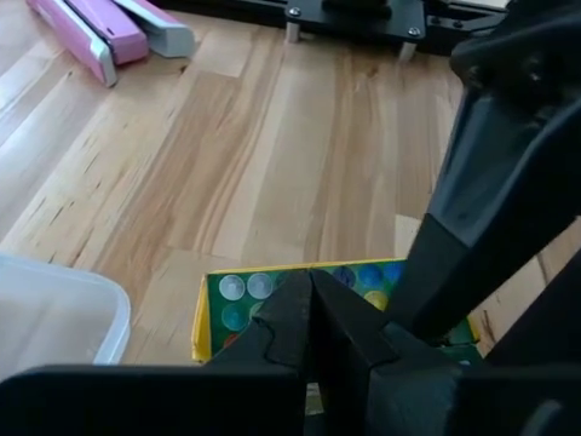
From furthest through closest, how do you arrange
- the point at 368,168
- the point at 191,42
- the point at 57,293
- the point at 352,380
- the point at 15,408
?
the point at 191,42 → the point at 368,168 → the point at 57,293 → the point at 352,380 → the point at 15,408

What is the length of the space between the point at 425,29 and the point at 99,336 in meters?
0.362

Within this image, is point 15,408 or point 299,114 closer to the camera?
point 15,408

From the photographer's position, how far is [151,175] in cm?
25.9

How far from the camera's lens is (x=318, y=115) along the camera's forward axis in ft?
1.022

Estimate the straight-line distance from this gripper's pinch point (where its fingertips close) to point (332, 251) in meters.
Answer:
0.128

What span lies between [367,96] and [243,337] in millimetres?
302

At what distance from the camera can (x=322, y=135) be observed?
0.981ft

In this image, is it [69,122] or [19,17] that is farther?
[19,17]

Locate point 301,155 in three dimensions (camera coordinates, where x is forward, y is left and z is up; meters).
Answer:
(0.283, -0.008, 0.045)

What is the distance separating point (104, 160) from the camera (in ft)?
0.864

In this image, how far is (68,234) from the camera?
22.6cm

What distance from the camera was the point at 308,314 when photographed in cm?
7.6

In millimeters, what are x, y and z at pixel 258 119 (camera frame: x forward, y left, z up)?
(303, 25, 76)

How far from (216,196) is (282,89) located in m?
0.128

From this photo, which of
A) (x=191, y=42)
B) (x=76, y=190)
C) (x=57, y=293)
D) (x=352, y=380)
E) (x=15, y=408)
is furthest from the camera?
(x=191, y=42)

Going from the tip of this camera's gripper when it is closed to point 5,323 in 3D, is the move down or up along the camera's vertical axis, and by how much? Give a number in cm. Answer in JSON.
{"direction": "down", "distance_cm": 3.3}

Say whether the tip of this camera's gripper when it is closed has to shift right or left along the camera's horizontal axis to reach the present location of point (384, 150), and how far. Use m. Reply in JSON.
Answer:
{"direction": "right", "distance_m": 0.063}

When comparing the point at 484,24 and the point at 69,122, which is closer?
the point at 69,122

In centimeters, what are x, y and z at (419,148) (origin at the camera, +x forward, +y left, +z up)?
(29.9, -9.7, 5.2)

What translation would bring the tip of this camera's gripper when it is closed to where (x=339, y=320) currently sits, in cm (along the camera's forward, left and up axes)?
(-3.6, -0.2, 0.1)

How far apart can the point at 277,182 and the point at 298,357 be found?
212mm

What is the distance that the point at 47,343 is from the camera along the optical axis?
187 millimetres

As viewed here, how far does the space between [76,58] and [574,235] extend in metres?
0.404

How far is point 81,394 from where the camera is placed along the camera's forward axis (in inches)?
1.29

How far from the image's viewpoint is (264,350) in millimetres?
61

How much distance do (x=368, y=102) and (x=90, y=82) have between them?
22.7cm
